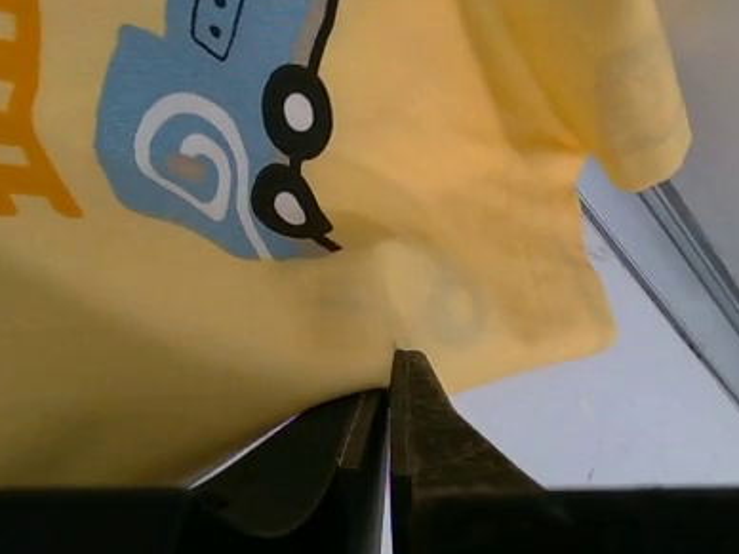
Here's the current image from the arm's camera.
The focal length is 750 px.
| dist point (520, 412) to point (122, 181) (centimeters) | 15.1 |
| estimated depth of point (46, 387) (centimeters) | 10.0 |
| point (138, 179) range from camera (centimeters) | 11.2 |
